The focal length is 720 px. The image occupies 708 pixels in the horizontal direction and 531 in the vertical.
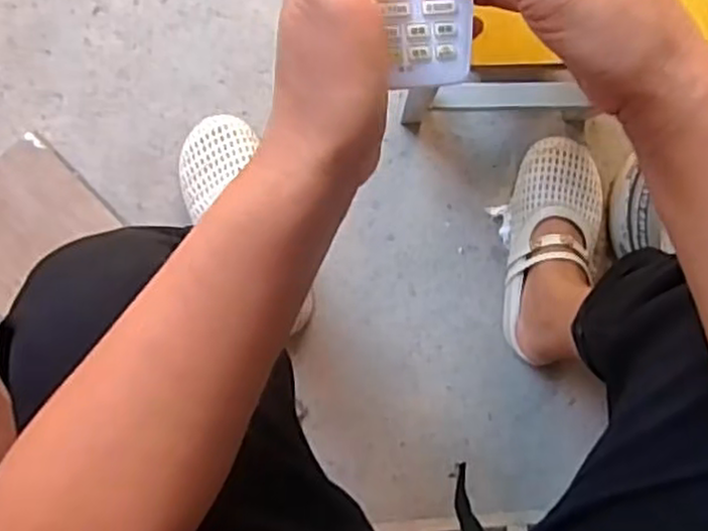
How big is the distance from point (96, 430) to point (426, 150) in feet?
1.945

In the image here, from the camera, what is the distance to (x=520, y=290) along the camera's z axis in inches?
31.17

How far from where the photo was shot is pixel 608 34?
10.07 inches

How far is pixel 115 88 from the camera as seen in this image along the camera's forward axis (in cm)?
83.9

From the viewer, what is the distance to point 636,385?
42.6 centimetres

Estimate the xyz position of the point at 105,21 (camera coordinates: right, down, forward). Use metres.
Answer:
(-0.273, -0.278, 0.835)

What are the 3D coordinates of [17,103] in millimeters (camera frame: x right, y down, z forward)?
(-368, -185, 845)

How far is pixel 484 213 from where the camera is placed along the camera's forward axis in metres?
0.825

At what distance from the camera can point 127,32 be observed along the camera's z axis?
835 mm

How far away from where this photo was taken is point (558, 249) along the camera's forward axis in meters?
0.748

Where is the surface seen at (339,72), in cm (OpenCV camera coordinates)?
(-0.3, -7.0, 25.5)

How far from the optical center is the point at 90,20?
0.835 meters

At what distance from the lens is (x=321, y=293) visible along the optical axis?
84.9cm
